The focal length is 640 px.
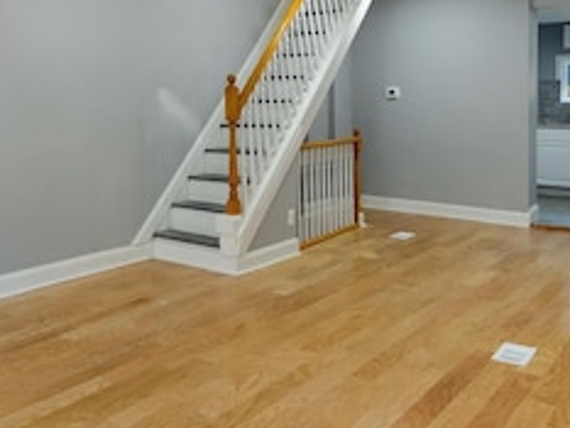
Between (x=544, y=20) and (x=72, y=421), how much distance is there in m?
7.91

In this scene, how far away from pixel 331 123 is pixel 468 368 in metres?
4.14

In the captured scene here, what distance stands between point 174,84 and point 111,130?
2.68 ft

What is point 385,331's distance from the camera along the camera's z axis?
381 centimetres

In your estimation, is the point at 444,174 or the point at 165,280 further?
the point at 444,174

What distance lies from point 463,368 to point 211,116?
301cm

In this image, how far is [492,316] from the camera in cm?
419

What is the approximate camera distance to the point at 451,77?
7007mm

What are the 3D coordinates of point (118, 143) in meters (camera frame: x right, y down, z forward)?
(-1.25, -0.53, 4.59)

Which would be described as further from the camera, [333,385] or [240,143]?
[240,143]

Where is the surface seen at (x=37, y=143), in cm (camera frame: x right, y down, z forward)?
(-163, -46, 394)

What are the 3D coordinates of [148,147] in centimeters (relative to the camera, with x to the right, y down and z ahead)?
(-109, -52, 487)

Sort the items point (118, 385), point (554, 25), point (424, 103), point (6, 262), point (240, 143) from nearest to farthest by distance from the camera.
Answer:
point (118, 385) → point (6, 262) → point (240, 143) → point (424, 103) → point (554, 25)

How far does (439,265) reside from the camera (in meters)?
5.28

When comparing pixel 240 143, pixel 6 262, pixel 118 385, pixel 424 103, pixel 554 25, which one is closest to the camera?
pixel 118 385

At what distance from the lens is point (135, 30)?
4600mm

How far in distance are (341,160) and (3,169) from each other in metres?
3.34

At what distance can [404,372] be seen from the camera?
3296 mm

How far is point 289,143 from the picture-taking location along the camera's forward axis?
518 cm

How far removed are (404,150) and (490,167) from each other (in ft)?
2.80

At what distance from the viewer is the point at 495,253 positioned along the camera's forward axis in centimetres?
577

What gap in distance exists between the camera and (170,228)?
202 inches

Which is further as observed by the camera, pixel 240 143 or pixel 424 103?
pixel 424 103
